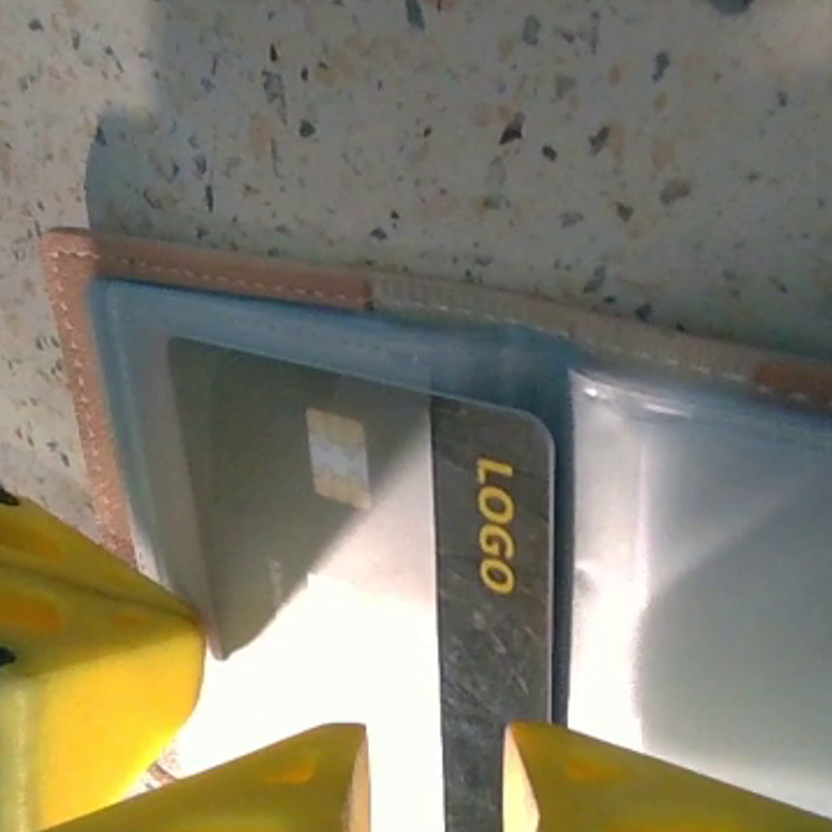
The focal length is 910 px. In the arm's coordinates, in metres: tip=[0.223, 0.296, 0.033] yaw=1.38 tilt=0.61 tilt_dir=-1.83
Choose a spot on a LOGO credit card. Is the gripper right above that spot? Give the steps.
LOGO credit card: at (376, 538)
Going straight down, the gripper lands at: (515, 682)
Error right in the picture ~ -0.019 m
Error up in the picture ~ 0.014 m
Picture right, in the arm's axes = (cos(yaw), sin(yaw)) = (cos(1.38), sin(1.38)) = (0.190, 0.982)
Picture up, in the arm's axes = (-sin(yaw), cos(yaw)) = (-0.982, 0.190)
Move = error right * picture right + error up * picture up = -0.019 * (0.190, 0.982) + 0.014 * (-0.982, 0.190) = (-0.017, -0.016) m
Target = tip + move = (0.223, 0.296) + (-0.017, -0.016) = (0.206, 0.280) m
Length of the move = sqrt((-0.017)**2 + (-0.016)**2) = 0.023 m
Lined up (within 0.02 m)? 0.023 >= 0.02, so no
